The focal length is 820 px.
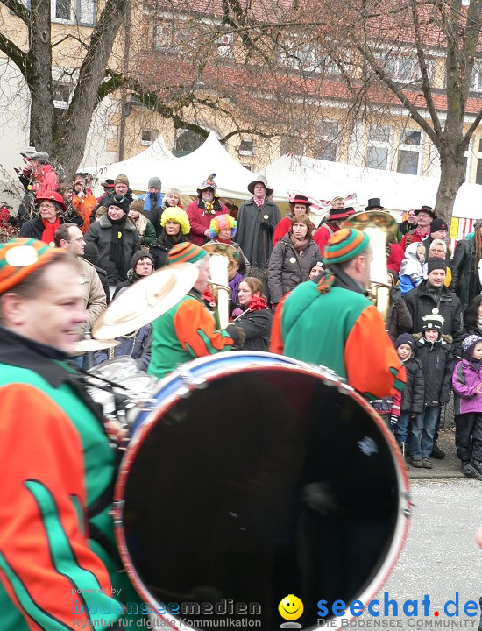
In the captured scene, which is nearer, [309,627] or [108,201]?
[309,627]

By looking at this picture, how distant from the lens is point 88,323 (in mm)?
7039

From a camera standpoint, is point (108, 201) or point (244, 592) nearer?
point (244, 592)

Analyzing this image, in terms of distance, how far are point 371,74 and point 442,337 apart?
461cm

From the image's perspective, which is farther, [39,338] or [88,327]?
[88,327]

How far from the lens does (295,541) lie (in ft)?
8.72

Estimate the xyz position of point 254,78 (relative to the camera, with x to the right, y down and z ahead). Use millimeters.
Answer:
(217, -3792, 13180)

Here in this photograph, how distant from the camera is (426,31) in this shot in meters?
10.8

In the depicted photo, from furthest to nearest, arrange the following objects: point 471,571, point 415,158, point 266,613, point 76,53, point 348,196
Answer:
1. point 415,158
2. point 76,53
3. point 348,196
4. point 471,571
5. point 266,613

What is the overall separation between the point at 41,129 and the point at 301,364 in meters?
11.0

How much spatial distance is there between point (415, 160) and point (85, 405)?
27.8 metres

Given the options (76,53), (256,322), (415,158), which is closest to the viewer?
(256,322)

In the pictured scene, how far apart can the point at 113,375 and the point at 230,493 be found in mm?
765

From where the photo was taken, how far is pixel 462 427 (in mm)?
7922

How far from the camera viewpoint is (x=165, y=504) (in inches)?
99.9

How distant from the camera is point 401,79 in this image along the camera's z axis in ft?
39.7

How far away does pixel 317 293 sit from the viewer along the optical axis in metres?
4.29

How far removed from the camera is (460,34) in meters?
10.5

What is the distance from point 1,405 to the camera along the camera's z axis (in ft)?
6.59

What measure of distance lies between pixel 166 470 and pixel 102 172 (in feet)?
42.5

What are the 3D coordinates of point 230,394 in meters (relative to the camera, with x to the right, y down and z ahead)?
(-0.03, 0.25, 2.57)

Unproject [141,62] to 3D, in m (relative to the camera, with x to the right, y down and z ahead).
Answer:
(-1.66, -4.21, 13.73)

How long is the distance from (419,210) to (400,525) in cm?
837
